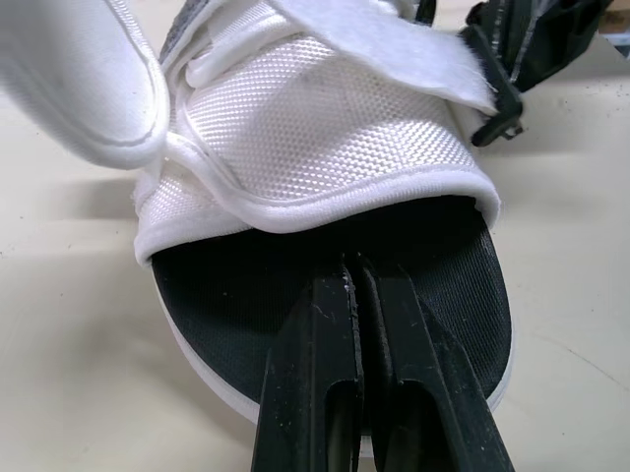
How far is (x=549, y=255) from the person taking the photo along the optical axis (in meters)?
0.130

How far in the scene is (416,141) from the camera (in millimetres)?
83

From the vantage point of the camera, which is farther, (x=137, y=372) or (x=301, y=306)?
(x=137, y=372)

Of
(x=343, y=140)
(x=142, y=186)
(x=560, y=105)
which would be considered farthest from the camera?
(x=560, y=105)

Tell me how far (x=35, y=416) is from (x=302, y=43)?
0.395 feet

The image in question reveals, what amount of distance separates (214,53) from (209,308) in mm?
67

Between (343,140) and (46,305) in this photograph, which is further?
(46,305)

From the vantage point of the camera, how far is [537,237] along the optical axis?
0.135 metres

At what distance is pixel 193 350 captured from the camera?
9.8cm

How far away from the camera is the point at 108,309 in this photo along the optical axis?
124 mm

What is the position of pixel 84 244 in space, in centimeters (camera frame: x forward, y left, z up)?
(14.5, 8.7, -0.3)

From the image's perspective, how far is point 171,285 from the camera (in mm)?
108

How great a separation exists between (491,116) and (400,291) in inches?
2.17

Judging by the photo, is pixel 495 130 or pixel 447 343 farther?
pixel 495 130

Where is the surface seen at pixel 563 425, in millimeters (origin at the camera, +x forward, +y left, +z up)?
(96, -61, -47)

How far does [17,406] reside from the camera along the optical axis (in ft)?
0.352

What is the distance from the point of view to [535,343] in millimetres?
109

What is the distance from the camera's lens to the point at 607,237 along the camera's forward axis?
0.134 m

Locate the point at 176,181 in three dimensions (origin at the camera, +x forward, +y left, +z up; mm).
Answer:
(97, 35, 14)

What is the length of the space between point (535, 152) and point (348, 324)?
0.471 ft

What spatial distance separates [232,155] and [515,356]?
0.091 meters

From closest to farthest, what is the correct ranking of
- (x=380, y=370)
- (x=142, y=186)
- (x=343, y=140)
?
(x=380, y=370)
(x=343, y=140)
(x=142, y=186)

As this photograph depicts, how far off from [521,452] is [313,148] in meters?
0.087
